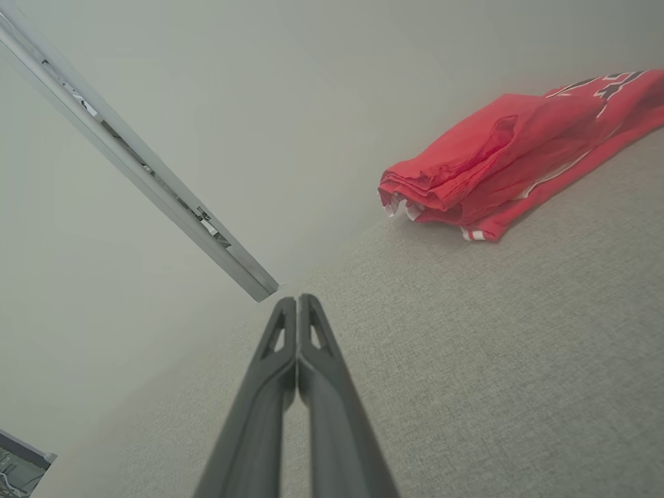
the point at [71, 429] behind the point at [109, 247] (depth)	19.6 cm.
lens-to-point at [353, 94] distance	66.1 cm.
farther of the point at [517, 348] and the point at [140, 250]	The point at [140, 250].
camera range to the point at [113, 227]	70.5 cm.
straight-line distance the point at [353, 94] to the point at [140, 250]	55.9 cm.
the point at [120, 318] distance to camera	79.2 cm.
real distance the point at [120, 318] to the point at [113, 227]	24.6 cm.
